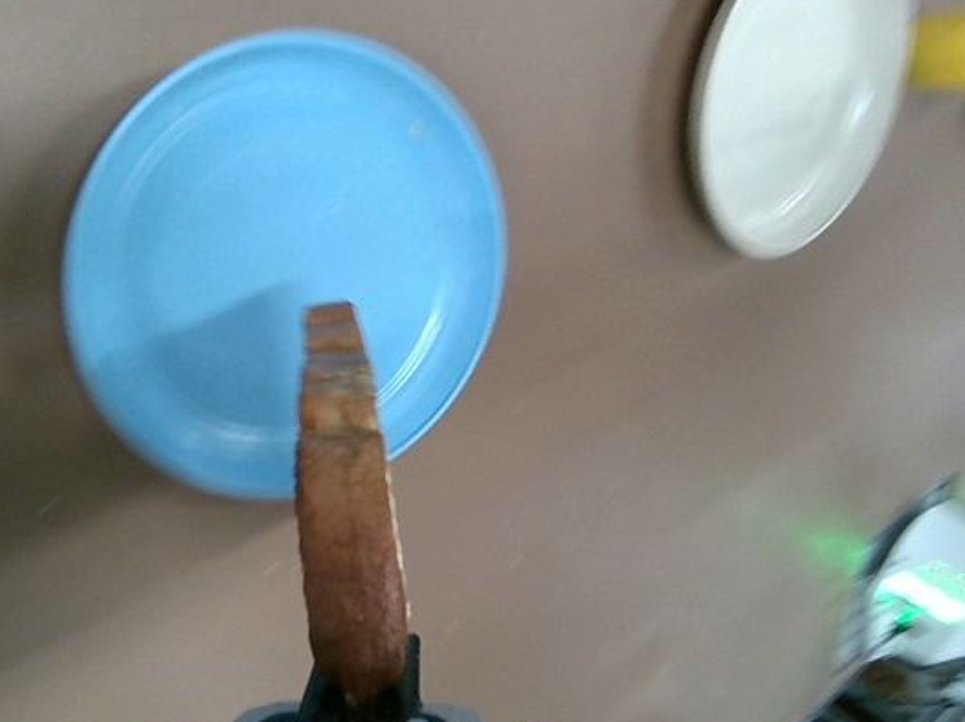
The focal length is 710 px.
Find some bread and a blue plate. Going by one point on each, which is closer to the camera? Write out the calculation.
Bread: pixel (353, 561), depth ≈ 12.9 cm
Blue plate: pixel (299, 169), depth ≈ 30.9 cm
Comparison: 12.9 < 30.9
Closer: bread
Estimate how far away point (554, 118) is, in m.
0.375
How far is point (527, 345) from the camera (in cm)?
42.3
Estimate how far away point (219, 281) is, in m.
0.306
